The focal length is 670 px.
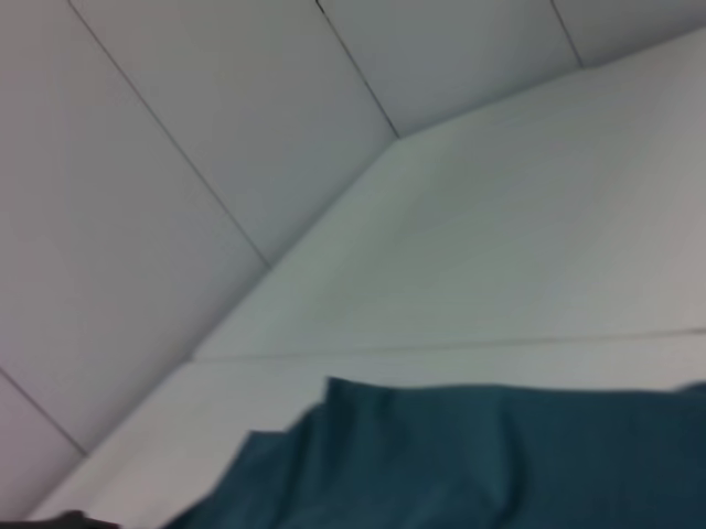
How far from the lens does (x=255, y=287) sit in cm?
103.0

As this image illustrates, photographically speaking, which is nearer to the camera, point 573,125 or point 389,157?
point 573,125

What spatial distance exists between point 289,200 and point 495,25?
1.390 ft

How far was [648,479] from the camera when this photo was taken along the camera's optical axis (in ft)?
1.156

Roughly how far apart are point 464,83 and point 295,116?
0.289 m

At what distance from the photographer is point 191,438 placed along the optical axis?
2.391ft

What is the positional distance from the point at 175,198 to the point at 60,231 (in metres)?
0.172

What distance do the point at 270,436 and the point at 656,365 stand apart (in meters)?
0.323

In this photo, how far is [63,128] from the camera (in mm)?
901

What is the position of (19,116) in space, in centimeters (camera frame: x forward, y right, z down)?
(86.6, -43.6, -19.4)

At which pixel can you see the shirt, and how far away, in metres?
(496,464), 0.424 metres

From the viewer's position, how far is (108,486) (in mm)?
749

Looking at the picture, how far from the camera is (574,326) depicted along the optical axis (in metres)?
0.500

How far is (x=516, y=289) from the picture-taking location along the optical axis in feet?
1.929

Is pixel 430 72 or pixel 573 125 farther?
pixel 430 72

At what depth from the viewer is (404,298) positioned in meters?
0.702

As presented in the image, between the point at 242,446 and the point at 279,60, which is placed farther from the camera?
the point at 279,60

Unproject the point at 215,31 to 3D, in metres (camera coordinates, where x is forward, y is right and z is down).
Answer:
(1.046, -0.223, -0.366)
